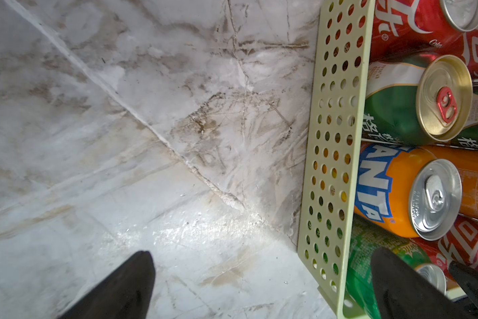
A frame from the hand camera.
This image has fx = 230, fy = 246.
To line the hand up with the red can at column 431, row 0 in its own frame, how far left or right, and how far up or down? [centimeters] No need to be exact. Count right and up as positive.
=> (11, 9)
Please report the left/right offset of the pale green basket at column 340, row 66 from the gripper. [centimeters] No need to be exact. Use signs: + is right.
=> 7
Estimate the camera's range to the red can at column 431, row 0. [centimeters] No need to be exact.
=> 14
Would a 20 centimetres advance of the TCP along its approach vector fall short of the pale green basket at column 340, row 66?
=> No.
